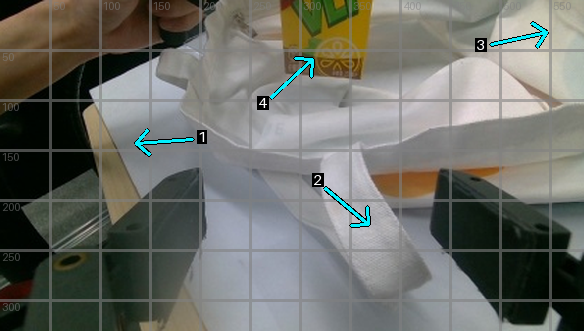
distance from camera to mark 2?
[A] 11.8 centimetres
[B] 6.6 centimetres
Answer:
A
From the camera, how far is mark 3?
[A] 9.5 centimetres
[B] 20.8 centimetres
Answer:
B
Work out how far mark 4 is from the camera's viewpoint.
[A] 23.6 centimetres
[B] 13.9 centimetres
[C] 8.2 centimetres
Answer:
A
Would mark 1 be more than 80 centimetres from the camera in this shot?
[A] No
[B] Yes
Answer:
A
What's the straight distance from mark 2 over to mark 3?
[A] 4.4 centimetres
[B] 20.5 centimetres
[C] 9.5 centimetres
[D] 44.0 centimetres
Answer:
B
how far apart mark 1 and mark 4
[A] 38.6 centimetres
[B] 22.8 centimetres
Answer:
B
